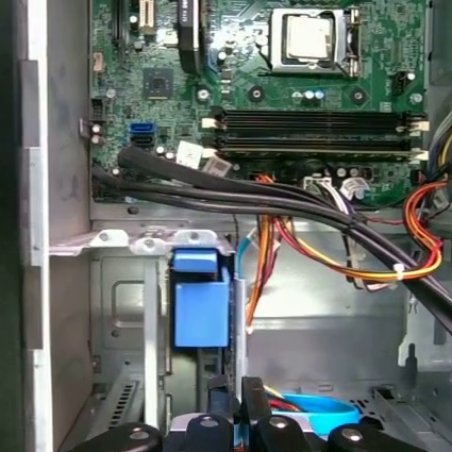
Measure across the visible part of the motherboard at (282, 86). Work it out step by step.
Physical size ≈ 24.3 cm
Edge pixels: (91, 86), (423, 86)
Size in pixels = 423 - 91 = 332 px
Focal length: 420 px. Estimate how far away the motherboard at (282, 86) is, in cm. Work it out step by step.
Distance from the camera = focal length × physical size / size in pixels = 420 × 24.3 / 332 = 30.7 cm
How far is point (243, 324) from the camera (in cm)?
18.2
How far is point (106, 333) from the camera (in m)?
0.323
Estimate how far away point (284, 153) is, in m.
0.281
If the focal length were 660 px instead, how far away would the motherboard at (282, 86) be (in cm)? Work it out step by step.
Distance from the camera = focal length × physical size / size in pixels = 660 × 24.3 / 332 = 48.3 cm
